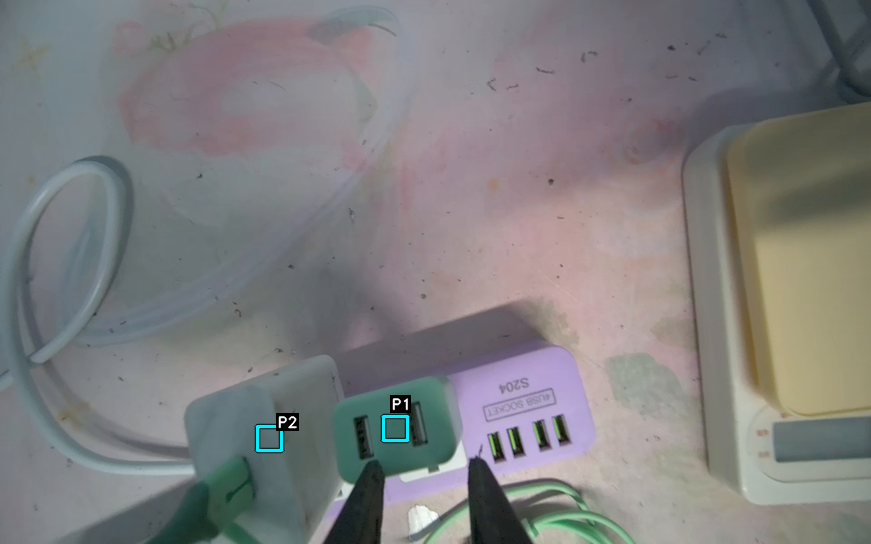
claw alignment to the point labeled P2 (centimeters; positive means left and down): [4.9, -0.7]
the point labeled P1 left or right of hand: left
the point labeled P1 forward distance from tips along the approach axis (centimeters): 1.2
